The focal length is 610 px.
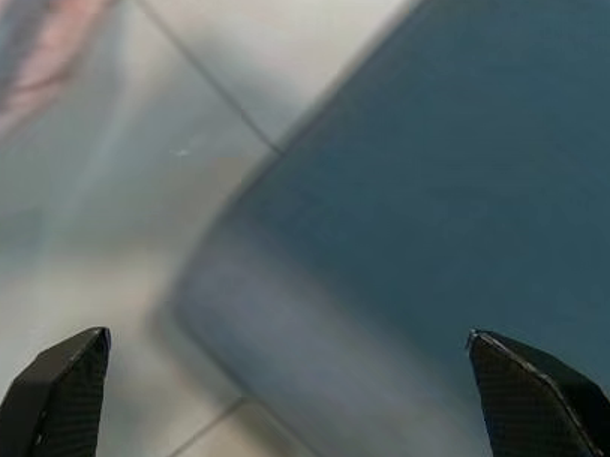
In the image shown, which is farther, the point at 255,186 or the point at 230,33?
the point at 230,33

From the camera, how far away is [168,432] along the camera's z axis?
0.686 m

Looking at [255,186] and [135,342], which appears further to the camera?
[135,342]

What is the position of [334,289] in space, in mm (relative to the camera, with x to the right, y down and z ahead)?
(16, 34, 339)

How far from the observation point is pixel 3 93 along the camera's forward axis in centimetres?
37.1

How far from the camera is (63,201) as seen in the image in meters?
0.812

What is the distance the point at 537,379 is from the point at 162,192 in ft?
2.478

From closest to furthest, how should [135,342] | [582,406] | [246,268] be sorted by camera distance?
[582,406]
[246,268]
[135,342]

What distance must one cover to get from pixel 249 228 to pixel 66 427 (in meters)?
0.285

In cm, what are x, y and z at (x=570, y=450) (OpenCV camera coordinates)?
(3.4, 2.9, 8.1)

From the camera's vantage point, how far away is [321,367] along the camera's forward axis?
33.2 cm

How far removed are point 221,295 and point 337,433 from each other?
10.3 centimetres

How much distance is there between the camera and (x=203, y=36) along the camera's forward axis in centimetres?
86.9

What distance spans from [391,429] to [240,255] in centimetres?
13.0

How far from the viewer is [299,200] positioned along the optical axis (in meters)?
0.358

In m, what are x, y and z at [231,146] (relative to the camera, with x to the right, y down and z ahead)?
(-0.100, -0.109, 0.820)

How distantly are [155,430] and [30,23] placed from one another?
48.5 centimetres

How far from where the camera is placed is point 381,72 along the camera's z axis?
36.9 centimetres

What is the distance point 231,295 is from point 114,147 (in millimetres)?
549

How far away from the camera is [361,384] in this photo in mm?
327

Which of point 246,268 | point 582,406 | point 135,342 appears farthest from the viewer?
point 135,342

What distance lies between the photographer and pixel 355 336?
0.333 m

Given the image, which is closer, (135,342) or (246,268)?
(246,268)
